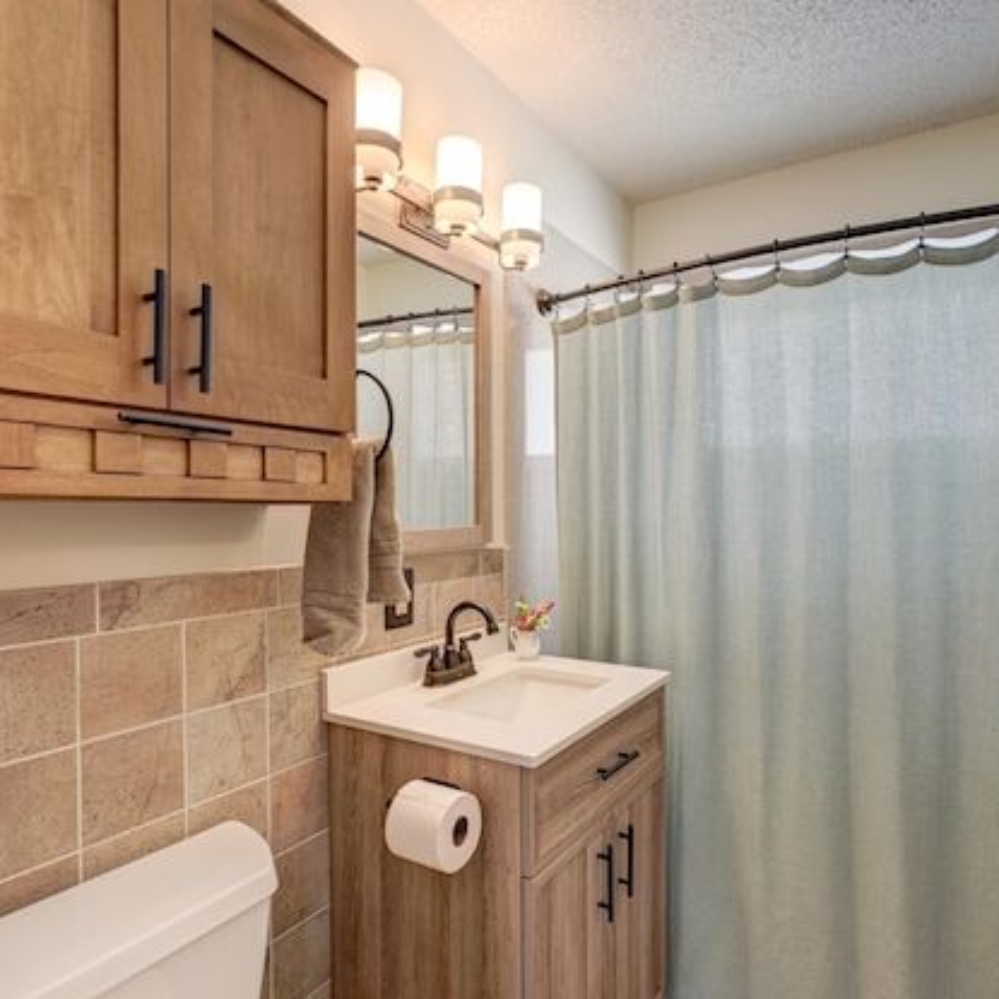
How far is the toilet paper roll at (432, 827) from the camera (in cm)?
110.8
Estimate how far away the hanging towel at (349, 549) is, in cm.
116.1
